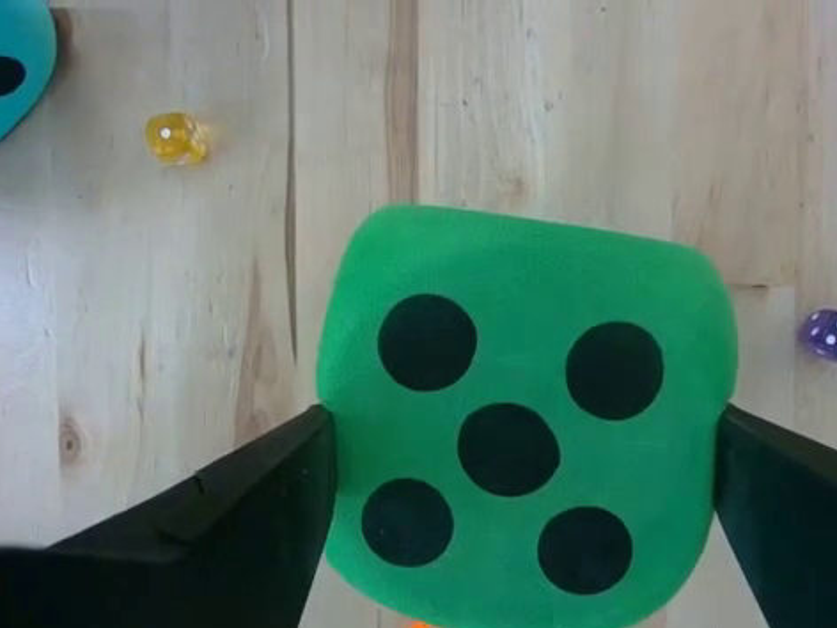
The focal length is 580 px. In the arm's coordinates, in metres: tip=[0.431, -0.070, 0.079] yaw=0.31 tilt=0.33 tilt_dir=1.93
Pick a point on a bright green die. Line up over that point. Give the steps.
Bright green die: at (522, 417)
Going straight down, the gripper lands at: (526, 424)
Offset right in the image ≈ -0.001 m
Offset up in the image ≈ 0.003 m
Image right, in the arm's axes = (cos(yaw), sin(yaw)) = (cos(0.31), sin(0.31)) = (0.952, 0.305)
Image up, in the arm's axes = (-sin(yaw), cos(yaw)) = (-0.305, 0.952)
Move = offset right * image right + offset up * image up = -0.001 * (0.952, 0.305) + 0.003 * (-0.305, 0.952) = (-0.002, 0.003) m
Target = tip + move = (0.431, -0.070) + (-0.002, 0.003) = (0.429, -0.067) m
Length of the move = sqrt((-0.002)^2 + 0.003^2) = 0.004 m
Lined up before moving (within 0.02 m)? 0.004 < 0.02, so yes
